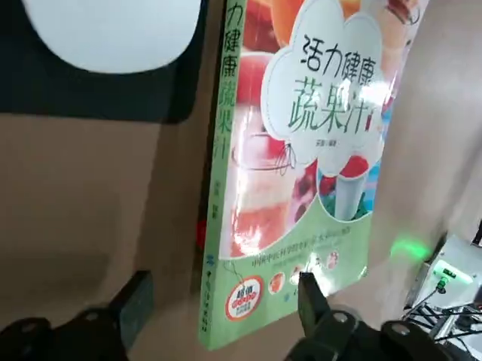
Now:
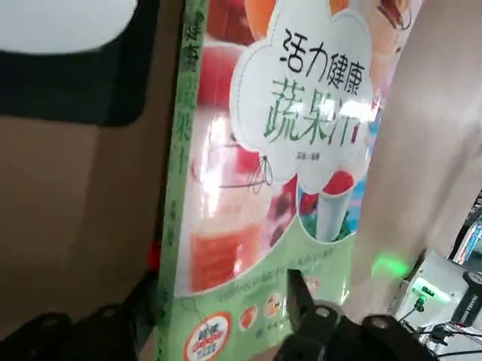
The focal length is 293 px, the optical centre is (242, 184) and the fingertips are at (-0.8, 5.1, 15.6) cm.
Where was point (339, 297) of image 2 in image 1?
[357, 272]
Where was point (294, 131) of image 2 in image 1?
[314, 121]
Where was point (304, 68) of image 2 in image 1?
[321, 66]
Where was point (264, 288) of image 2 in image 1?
[290, 258]
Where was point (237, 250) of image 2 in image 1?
[267, 224]
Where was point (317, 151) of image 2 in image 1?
[334, 138]
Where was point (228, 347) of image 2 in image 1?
[260, 307]
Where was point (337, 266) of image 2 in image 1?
[354, 243]
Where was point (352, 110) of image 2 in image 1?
[365, 100]
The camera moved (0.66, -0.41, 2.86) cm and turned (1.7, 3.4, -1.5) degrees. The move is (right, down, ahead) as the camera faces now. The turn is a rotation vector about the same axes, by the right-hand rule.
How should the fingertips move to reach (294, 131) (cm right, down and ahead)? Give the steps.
In image 1: (314, 121)
Lens distortion: small
With the camera's turn undone = (314, 121) rotated by (-1.7, -3.4, 1.5) degrees = (297, 132)
Parallax in x = 297 - 294 = 3 px, too small to triangulate
Estimated depth ≈ 15.4 cm
Right of the camera = (x - centre x) × depth / focal length = (294 - 242) × 15.4 / 293 = 2.7 cm
Down from the camera = (y - centre y) × depth / focal length = (131 - 184) × 15.4 / 293 = -2.8 cm
Offset = (right, down, depth) - fingertips = (2.7, -2.8, 15.4) - (-0.8, 5.1, 15.6) = (3.5, -7.9, -0.2) cm
Between the fingers? no
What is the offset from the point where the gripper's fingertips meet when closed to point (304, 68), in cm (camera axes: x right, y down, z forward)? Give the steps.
In image 1: (321, 66)
Lens distortion: small, but the shift is too small to rely on once the turn is undone
Estimated depth ≈ 14.5 cm
Right of the camera = (x - centre x) × depth / focal length = (304 - 242) × 14.5 / 293 = 3.1 cm
Down from the camera = (y - centre y) × depth / focal length = (68 - 184) × 14.5 / 293 = -5.7 cm
Offset = (right, down, depth) - fingertips = (3.1, -5.7, 14.5) - (-0.8, 5.1, 15.6) = (3.9, -10.8, -1.1) cm
Between the fingers? no
